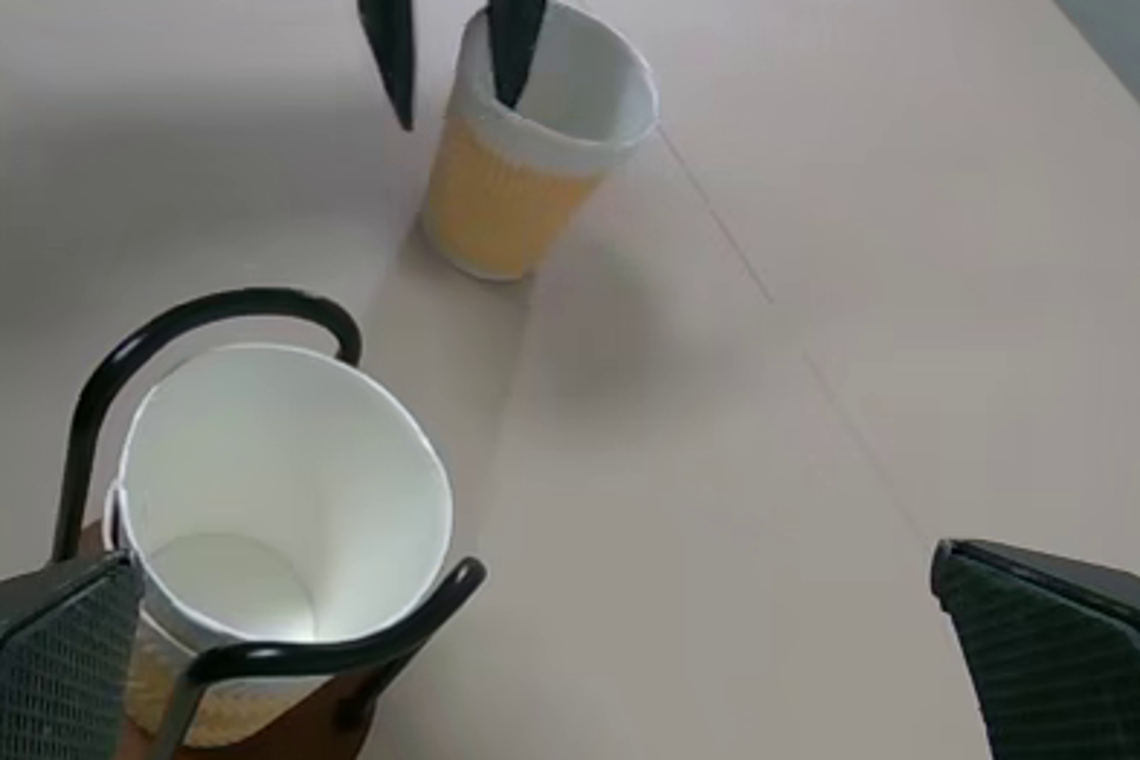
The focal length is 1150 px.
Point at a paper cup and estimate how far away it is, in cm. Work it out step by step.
Position in the image: (517, 169)
Edges: (426, 232), (604, 26)
Size in pixels = sqrt((604 - 426)^2 + (232 - 26)^2) = 272 px
Physical size ≈ 10.0 cm
Depth = focal length * physical size / size in pixels = 1150 * 10.0 / 272 = 42.3 cm
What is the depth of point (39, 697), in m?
0.080
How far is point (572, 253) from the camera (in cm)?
47.8
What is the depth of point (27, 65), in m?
0.425
